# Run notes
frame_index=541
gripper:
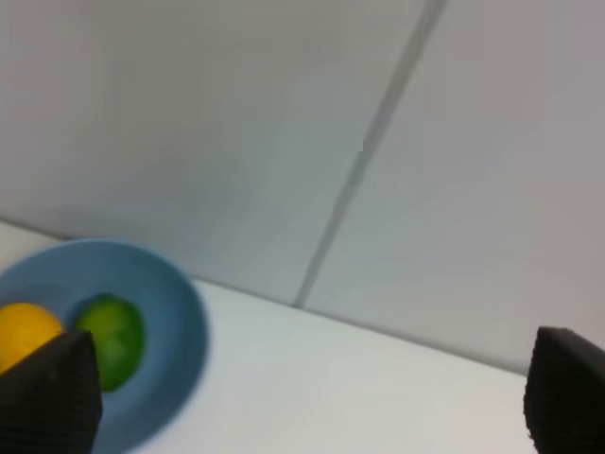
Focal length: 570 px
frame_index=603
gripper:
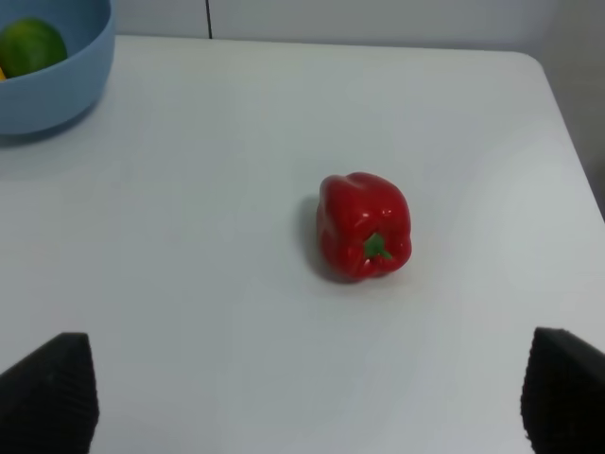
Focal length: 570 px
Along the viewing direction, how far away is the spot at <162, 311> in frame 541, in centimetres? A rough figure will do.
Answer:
Roughly 51 centimeters
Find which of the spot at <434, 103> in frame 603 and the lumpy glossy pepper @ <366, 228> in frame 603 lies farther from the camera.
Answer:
The spot at <434, 103> in frame 603
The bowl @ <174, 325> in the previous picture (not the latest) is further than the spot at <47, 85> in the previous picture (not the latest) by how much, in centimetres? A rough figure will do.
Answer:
Roughly 10 centimeters
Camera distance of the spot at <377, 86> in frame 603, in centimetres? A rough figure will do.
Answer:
Roughly 62 centimeters
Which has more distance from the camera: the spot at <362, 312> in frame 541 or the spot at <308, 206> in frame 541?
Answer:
The spot at <362, 312> in frame 541
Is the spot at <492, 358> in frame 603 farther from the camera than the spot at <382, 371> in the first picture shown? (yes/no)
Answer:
No
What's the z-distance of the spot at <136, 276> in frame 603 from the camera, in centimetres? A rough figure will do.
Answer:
Roughly 46 centimeters
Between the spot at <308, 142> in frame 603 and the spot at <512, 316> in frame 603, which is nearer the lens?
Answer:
The spot at <512, 316> in frame 603
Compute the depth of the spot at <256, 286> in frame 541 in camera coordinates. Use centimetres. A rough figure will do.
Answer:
Roughly 58 centimeters
